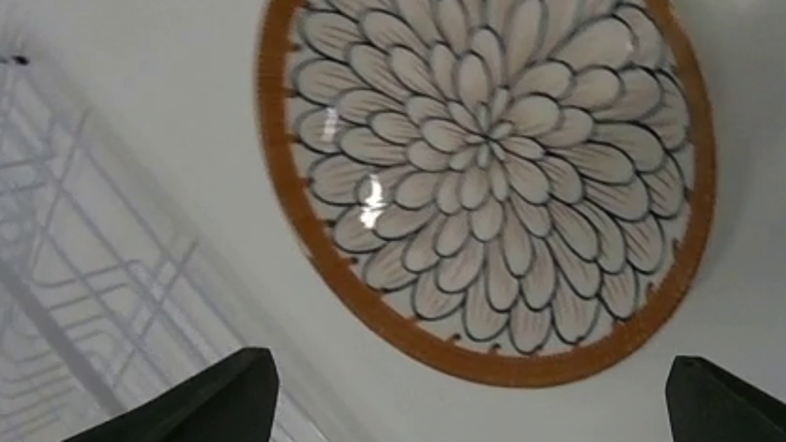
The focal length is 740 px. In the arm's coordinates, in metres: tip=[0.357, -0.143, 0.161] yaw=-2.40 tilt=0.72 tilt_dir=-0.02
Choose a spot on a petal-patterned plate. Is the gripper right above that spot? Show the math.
Petal-patterned plate: pixel (489, 125)
Going straight down, the gripper lands at: (679, 200)
Offset right in the picture ~ -0.089 m
Offset up in the picture ~ 0.014 m
Picture right, in the arm's axes = (cos(yaw), sin(yaw)) = (cos(-2.40), sin(-2.40)) = (-0.737, -0.675)
Picture up, in the arm's axes = (-sin(yaw), cos(yaw)) = (0.675, -0.737)
Move = offset right * picture right + offset up * picture up = -0.089 * (-0.737, -0.675) + 0.014 * (0.675, -0.737) = (0.075, 0.050) m
Target = tip + move = (0.357, -0.143) + (0.075, 0.050) = (0.432, -0.093) m
Length of the move = sqrt(0.075**2 + 0.050**2) = 0.090 m
Lined up (within 0.02 m)? 0.090 >= 0.02, so no
